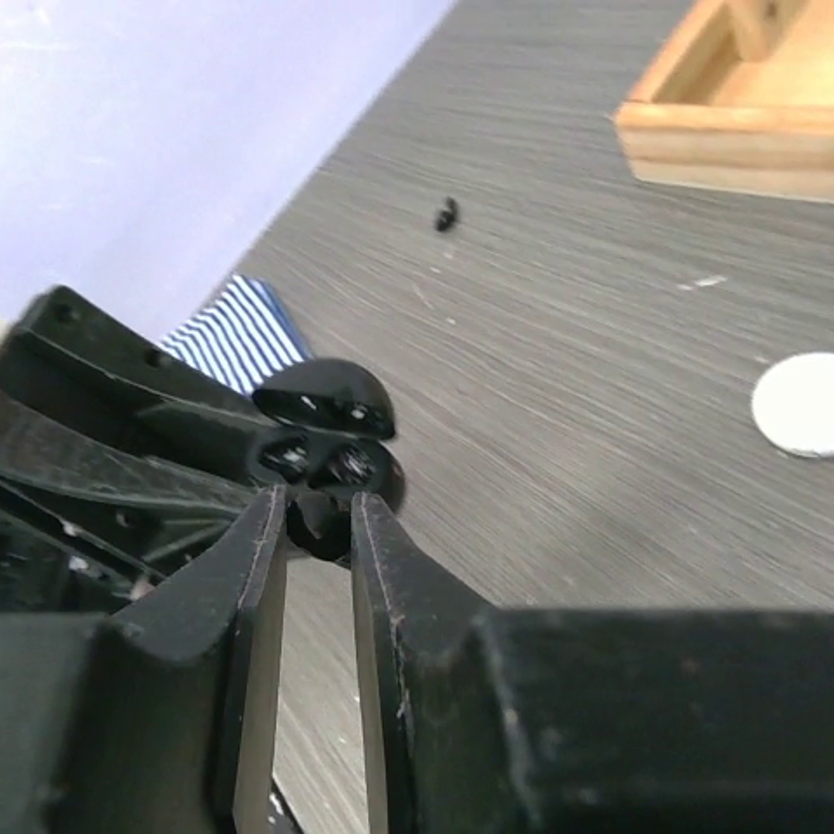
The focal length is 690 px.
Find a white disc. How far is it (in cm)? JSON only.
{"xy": [819, 403], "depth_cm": 30.1}
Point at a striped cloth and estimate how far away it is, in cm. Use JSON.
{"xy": [240, 339], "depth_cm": 58.8}
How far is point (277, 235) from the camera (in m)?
0.672
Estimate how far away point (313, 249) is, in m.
0.622
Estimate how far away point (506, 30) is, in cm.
61.0
